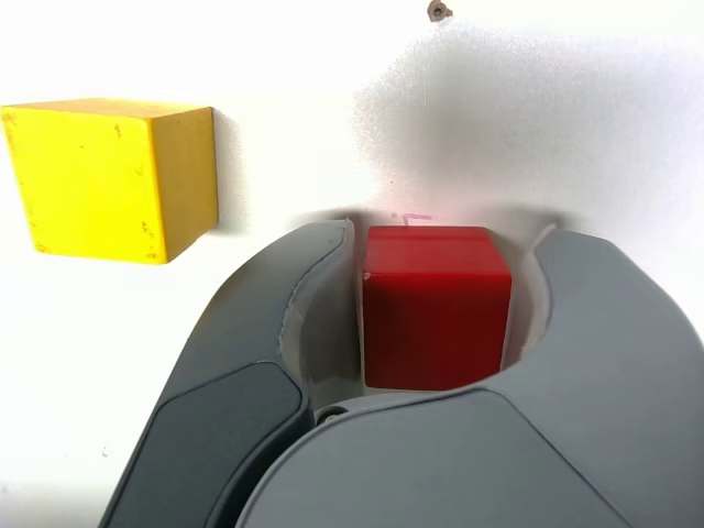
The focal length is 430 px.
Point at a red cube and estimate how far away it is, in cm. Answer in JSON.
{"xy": [437, 308], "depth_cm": 11.7}
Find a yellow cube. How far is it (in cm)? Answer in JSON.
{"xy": [110, 180], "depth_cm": 11.3}
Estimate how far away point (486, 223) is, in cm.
14.8
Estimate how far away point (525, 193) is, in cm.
14.3
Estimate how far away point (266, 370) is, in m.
0.074
